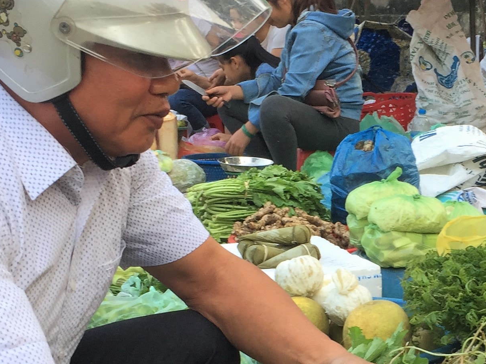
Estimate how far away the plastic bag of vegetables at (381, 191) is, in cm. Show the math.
Edge pixels: (348, 212), (410, 184)
Real size ≈ 33.6 cm
Size in the image = √((410 − 348)² + (212 − 184)²) = 68 px
Focal length ≈ 940 px
Distance from the camera = focal length × real size ÷ size in the image = 940 × 33.6 ÷ 68 = 464.5 cm
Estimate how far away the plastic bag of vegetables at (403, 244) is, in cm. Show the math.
Edge pixels: (361, 236), (435, 248)
Real size ≈ 35.1 cm
Size in the image = √((435 − 361)² + (248 − 236)²) = 75 px
Distance from the camera = focal length × real size ÷ size in the image = 940 × 35.1 ÷ 75 = 439.9 cm
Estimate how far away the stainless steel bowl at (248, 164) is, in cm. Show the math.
Edge pixels: (223, 171), (272, 159)
Real size ≈ 31.8 cm
Size in the image = √((272 − 223)² + (171 − 159)²) = 50 px
Distance from the camera = focal length × real size ÷ size in the image = 940 × 31.8 ÷ 50 = 597.8 cm
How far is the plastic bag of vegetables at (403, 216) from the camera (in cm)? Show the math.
Edge pixels: (368, 213), (447, 216)
Real size ≈ 37.1 cm
Size in the image = √((447 − 368)² + (216 − 213)²) = 79 px
Distance from the camera = focal length × real size ÷ size in the image = 940 × 37.1 ÷ 79 = 441.4 cm
